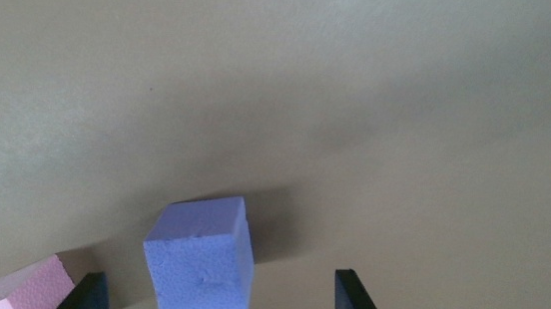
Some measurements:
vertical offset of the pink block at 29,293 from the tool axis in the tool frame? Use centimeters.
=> 6.8 centimeters down
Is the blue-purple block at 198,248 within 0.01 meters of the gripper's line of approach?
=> No
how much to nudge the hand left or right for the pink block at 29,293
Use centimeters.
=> 14.7 centimeters to the left
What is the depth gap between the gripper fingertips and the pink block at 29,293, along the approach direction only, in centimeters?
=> Roughly 10.9 centimeters
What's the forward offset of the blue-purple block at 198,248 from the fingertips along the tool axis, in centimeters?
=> Roughly 6.4 centimeters
